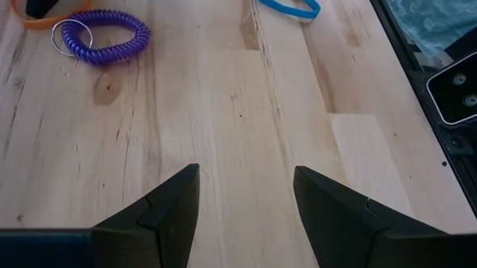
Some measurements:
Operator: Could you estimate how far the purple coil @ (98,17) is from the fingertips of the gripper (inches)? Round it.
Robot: About 6 inches
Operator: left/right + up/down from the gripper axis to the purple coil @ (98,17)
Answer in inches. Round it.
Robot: 4 inches left, 3 inches up
